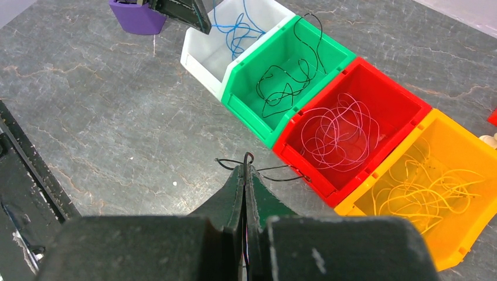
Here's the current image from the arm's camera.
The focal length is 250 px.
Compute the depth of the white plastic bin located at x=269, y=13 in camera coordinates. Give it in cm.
44.0 cm
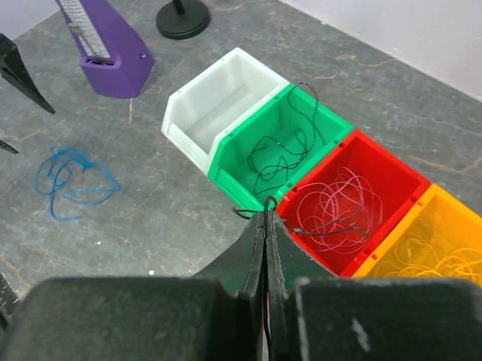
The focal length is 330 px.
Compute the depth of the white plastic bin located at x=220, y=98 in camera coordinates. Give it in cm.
56.3 cm
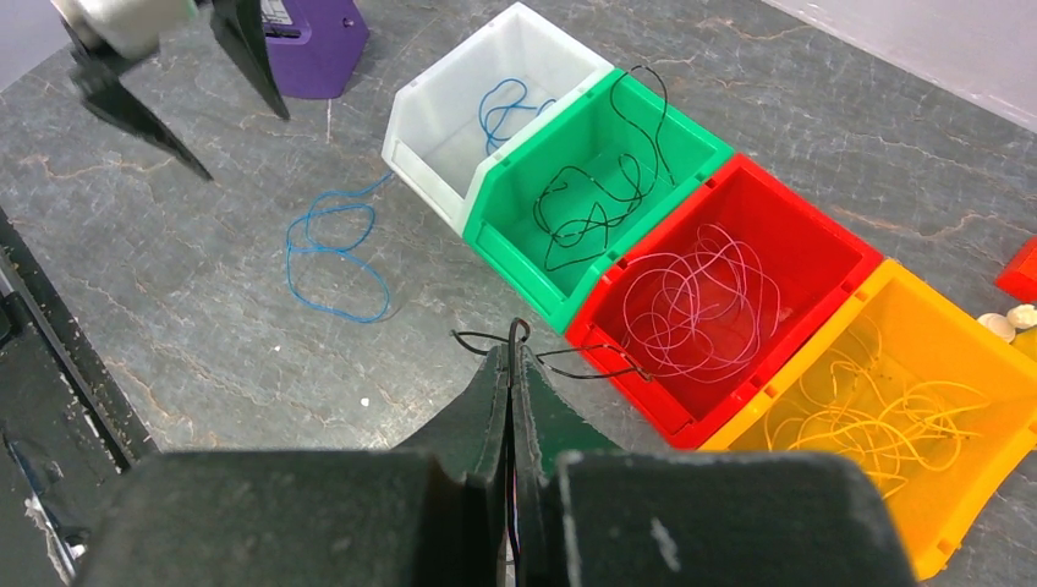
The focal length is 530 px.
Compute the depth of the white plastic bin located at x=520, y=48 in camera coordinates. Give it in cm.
49.2 cm
